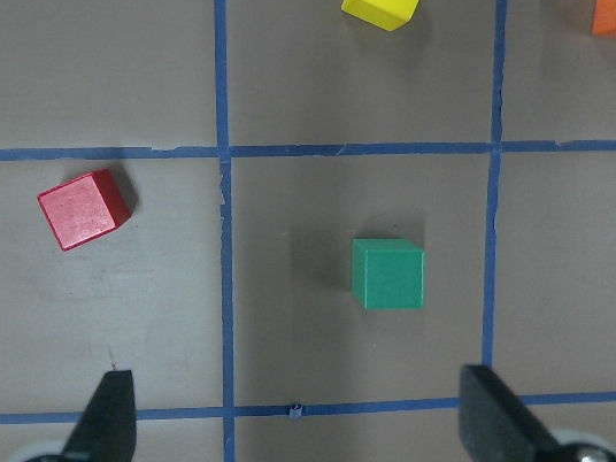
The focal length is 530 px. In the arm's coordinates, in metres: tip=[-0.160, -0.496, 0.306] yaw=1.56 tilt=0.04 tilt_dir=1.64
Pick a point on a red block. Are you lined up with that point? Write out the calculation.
Red block: pixel (85, 208)
Where the gripper would land: (252, 217)
Gap right in the picture ≈ -0.132 m
Gap up in the picture ≈ 0.017 m
Picture right, in the arm's axes = (cos(yaw), sin(yaw)) = (cos(1.56), sin(1.56)) = (0.011, 1.000)
Picture up, in the arm's axes = (-sin(yaw), cos(yaw)) = (-1.000, 0.011)
Move = gap right × picture right + gap up × picture up = -0.132 × (0.011, 1.000) + 0.017 × (-1.000, 0.011) = (-0.018, -0.132) m
New position = tip + move = (-0.160, -0.496) + (-0.018, -0.132) = (-0.178, -0.628) m
Distance to move = √((-0.018)² + (-0.132)²) = 0.133 m
Lined up (within 0.02 m)? 0.133 ≥ 0.02, so no
